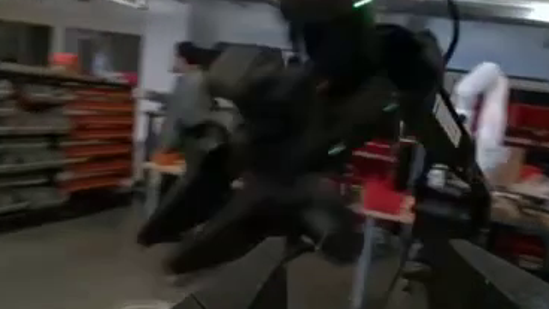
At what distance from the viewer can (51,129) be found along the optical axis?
4.676m

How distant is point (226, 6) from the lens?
5.706 meters

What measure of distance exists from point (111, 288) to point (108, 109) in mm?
2417

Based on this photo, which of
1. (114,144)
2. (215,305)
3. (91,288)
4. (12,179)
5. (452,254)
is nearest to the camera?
(215,305)

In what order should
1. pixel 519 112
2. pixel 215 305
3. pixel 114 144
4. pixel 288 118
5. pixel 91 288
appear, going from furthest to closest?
1. pixel 114 144
2. pixel 519 112
3. pixel 91 288
4. pixel 288 118
5. pixel 215 305

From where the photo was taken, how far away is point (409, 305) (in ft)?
10.992

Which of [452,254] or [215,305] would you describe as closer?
[215,305]

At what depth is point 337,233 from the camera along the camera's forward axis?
0.950ft

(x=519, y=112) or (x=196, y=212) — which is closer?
(x=196, y=212)

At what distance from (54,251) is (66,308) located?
100.8 cm

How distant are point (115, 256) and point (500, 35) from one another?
13.382 ft

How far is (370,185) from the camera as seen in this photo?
2.797 meters

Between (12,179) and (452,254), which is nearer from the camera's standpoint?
(452,254)

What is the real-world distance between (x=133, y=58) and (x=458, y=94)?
452.1cm

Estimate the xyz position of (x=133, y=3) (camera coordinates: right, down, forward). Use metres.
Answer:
(-1.562, -1.688, 5.751)

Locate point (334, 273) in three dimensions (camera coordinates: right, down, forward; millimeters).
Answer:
(498, 975, 3871)

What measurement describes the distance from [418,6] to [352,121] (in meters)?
4.871

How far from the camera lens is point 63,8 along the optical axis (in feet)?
18.901

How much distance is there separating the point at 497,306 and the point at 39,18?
643.4cm

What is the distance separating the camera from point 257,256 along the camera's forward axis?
3.78 inches

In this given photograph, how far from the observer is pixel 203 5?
5.735m

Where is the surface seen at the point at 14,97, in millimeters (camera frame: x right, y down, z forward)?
(-2166, -467, 4352)

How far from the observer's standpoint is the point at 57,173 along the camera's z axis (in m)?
4.771
